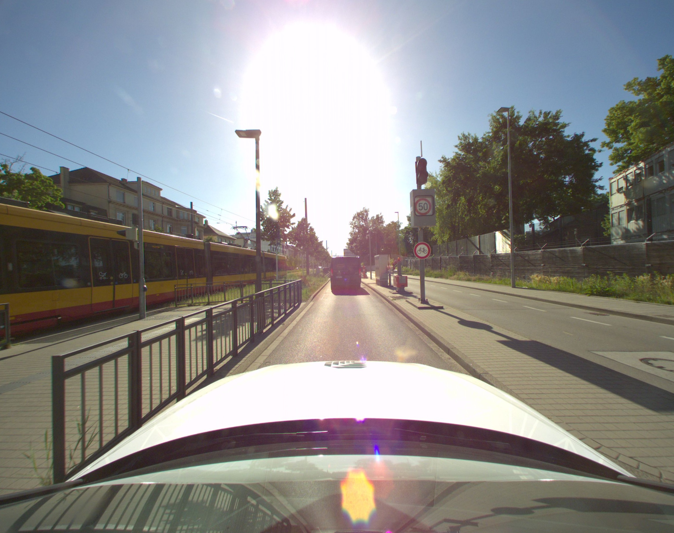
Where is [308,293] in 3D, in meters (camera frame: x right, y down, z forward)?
(-1.70, 1.43, 12.75)

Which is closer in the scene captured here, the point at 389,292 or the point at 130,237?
the point at 130,237

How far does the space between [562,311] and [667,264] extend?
4.78m

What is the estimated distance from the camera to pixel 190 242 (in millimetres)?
13296

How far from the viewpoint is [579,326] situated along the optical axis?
6.04 meters

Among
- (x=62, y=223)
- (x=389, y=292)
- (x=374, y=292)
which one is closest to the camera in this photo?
(x=62, y=223)

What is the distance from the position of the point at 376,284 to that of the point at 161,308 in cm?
1316

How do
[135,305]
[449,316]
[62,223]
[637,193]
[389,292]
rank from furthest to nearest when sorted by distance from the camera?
[637,193] > [389,292] > [135,305] > [62,223] > [449,316]

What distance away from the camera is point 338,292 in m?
14.2

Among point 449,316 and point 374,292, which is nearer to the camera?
point 449,316

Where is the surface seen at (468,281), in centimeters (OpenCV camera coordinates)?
(983, 126, 1954)

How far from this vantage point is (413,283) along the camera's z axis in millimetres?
20332

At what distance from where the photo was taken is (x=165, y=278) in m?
11.2

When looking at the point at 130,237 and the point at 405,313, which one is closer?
the point at 405,313

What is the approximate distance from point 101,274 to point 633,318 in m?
15.8

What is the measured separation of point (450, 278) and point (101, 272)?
23.7 m

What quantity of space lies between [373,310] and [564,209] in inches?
908

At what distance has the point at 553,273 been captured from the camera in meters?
13.8

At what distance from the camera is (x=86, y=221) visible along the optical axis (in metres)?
7.87

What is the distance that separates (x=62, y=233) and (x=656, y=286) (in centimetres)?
1940

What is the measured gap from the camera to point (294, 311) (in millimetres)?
8125

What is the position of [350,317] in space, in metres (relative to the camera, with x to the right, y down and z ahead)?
(0.26, 1.50, 7.35)

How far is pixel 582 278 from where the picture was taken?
12.1 m
